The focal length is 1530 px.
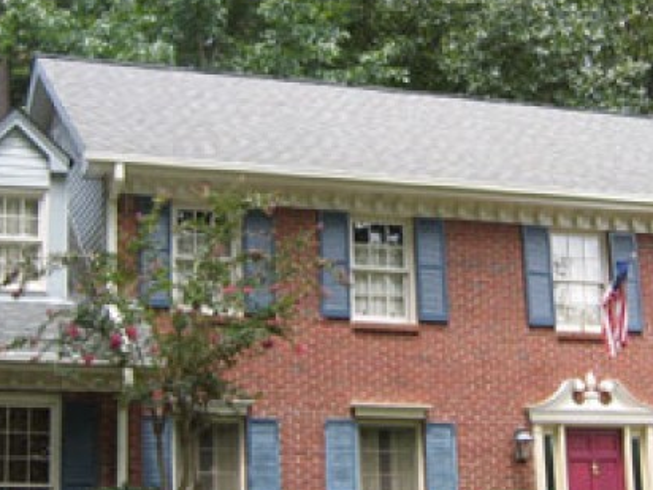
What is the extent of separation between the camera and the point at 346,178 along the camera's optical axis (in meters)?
18.8

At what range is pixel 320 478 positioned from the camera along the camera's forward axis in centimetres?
1830

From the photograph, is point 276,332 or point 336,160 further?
point 336,160

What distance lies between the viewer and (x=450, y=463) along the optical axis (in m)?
19.0

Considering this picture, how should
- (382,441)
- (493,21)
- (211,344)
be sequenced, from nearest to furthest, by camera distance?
(211,344), (382,441), (493,21)

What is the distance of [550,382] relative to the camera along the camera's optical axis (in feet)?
65.3

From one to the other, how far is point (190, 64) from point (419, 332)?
1465cm

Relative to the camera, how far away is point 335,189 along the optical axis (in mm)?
18954

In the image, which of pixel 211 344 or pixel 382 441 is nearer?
pixel 211 344

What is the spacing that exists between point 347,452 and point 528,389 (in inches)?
109

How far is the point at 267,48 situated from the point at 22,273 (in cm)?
1479

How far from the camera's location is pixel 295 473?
1823cm

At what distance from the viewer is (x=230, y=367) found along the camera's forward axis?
52.5ft

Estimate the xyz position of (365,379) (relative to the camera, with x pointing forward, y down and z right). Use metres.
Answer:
(18.94, 1.65, 0.48)

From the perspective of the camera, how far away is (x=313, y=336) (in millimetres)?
18708

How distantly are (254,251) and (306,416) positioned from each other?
2.42m

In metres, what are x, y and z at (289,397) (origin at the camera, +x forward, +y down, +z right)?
(18.43, 1.81, -0.43)

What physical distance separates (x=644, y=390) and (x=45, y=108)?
354 inches

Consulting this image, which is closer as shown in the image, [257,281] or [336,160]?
[257,281]

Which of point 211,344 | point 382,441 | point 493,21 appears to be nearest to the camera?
point 211,344

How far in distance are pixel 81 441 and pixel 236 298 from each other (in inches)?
111

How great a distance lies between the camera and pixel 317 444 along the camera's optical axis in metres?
18.4

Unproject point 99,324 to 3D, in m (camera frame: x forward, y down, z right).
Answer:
(16.16, 0.81, -2.34)
